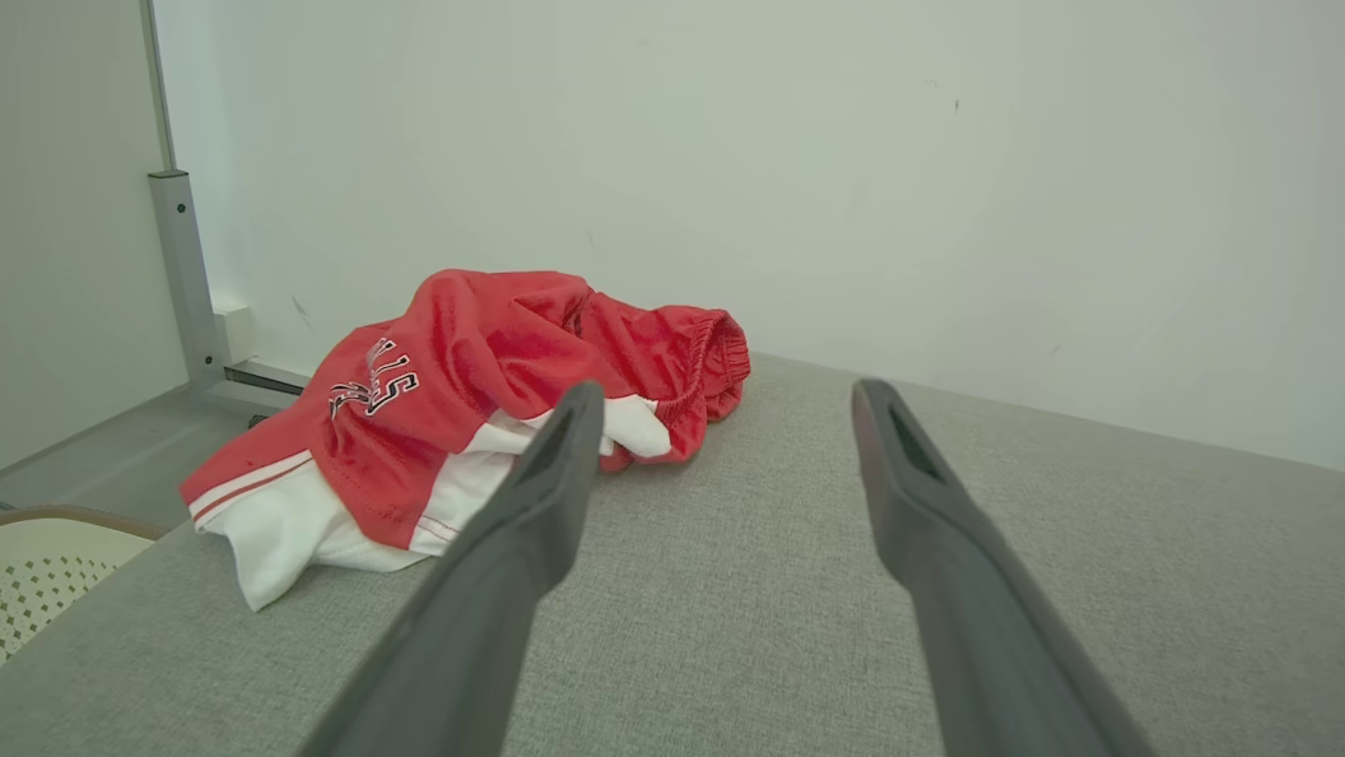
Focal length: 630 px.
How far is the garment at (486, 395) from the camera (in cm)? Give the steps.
Actual span ≈ 27.9 cm
Endpoints: (189, 508), (713, 310)
Span in the image = sqrt((713 - 189)^2 + (508 - 310)^2) = 560 px
Depth = focal length * actual span / span in the image = 630 * 27.9 / 560 = 31.4 cm
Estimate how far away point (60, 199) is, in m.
0.680
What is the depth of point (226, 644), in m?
0.239
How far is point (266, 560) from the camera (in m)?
0.253
